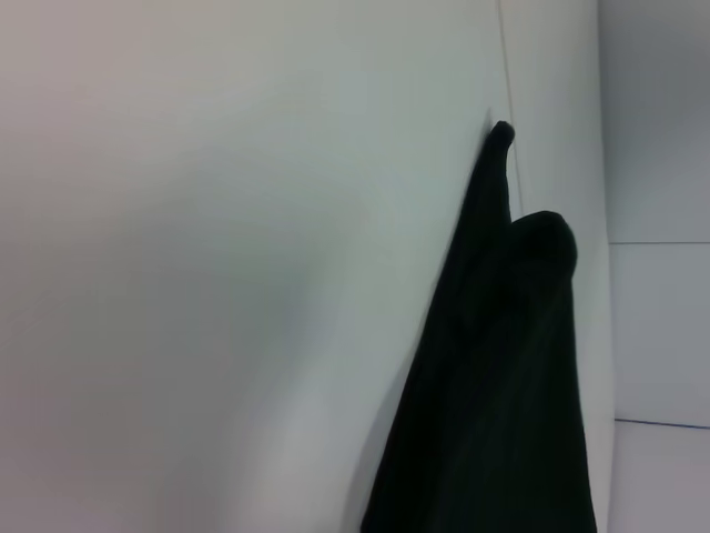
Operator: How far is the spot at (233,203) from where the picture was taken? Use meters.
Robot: Approximately 0.136m.
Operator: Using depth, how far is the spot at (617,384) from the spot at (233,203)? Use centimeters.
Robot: Approximately 121.6cm.
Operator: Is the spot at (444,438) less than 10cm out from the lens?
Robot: Nope.
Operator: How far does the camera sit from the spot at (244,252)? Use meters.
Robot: Approximately 0.139m.
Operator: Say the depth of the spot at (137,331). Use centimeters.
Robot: Approximately 11.0cm.
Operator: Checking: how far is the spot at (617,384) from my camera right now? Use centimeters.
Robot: Approximately 122.0cm.
